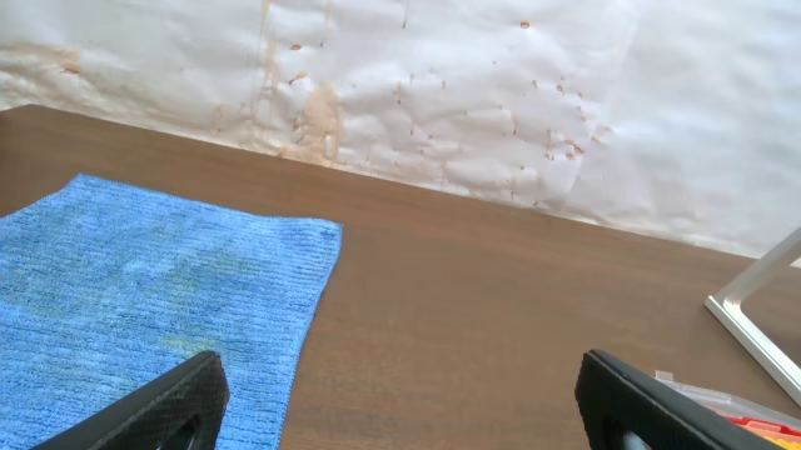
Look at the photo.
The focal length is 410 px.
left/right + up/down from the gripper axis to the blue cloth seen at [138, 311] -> 20 centimetres to the left, then 12 centimetres down
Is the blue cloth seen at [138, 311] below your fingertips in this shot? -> No
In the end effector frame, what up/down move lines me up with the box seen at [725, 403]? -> 22 centimetres down
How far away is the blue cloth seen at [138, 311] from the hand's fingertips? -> Approximately 29 centimetres
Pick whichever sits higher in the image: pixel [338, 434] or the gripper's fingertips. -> The gripper's fingertips
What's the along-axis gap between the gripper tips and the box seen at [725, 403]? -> Approximately 19 centimetres
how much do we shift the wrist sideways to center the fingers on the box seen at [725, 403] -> 27 centimetres to the right
